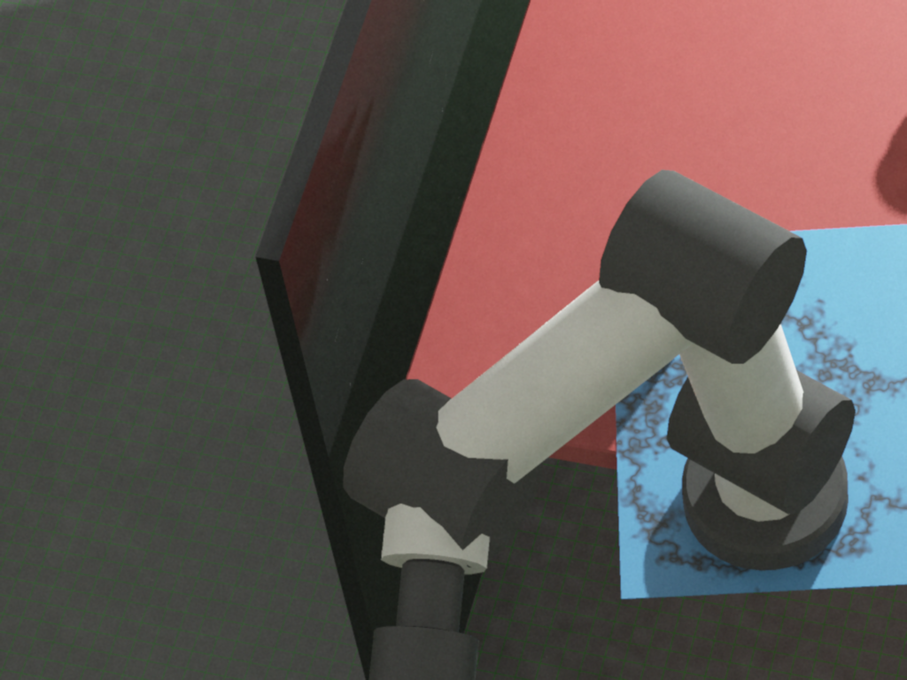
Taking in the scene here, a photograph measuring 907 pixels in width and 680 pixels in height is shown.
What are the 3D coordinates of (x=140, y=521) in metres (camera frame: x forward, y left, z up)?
(3.952, 0.335, -0.195)

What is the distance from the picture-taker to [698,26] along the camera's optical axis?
3.304m

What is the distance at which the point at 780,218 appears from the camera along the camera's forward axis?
3.181 m

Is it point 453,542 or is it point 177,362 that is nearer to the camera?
point 453,542

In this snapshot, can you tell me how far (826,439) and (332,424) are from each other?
0.488m

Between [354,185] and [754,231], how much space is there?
58.8 centimetres

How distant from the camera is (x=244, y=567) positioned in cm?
390.8

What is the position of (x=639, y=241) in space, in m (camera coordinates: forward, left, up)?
(2.625, -0.133, 0.070)

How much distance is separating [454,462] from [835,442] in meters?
0.365

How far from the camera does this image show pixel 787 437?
2865 mm

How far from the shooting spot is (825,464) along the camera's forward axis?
2.925 metres

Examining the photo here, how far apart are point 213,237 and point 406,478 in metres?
1.455

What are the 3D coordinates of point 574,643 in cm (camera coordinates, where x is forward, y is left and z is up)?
(381.8, -12.5, -31.4)

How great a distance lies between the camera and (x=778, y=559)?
9.752 feet

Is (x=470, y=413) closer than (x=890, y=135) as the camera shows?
Yes

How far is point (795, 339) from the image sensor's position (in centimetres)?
311.0

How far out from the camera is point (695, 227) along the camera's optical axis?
103.00 inches

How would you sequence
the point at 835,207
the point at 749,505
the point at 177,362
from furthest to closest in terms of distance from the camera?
the point at 177,362 > the point at 835,207 > the point at 749,505

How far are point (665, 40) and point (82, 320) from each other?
1035mm

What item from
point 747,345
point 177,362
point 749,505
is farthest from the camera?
point 177,362

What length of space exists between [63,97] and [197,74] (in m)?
0.157

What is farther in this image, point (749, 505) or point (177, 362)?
point (177, 362)

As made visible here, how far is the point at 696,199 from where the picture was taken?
2.635 meters
